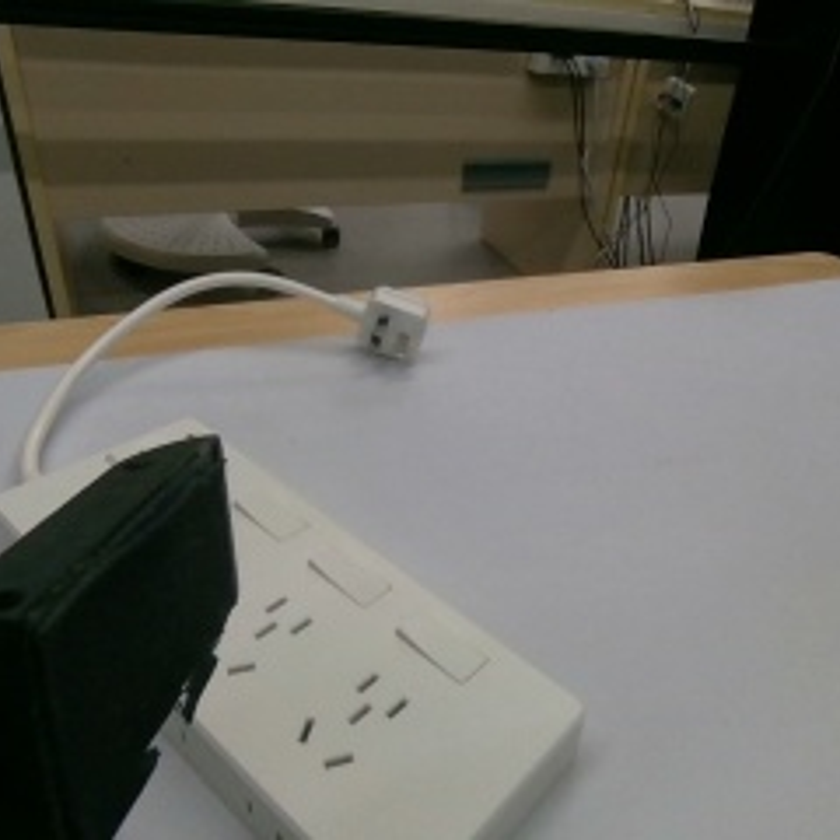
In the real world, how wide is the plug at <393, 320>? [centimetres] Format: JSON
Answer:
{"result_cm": 3.5}
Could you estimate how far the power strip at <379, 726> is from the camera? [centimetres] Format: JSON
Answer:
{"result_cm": 22.1}
